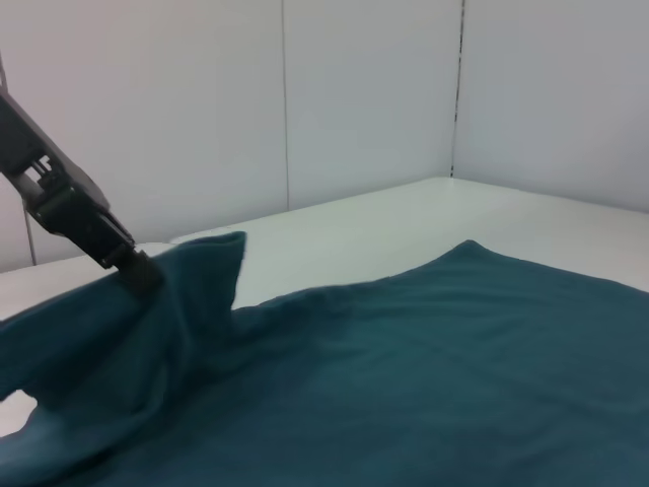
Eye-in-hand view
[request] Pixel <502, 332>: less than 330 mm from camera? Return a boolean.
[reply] False
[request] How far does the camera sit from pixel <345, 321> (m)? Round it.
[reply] About 0.56 m.
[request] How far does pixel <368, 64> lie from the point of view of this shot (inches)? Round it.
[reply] The depth is 39 in.
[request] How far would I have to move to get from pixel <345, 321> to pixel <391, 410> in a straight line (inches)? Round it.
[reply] Close to 6 in.
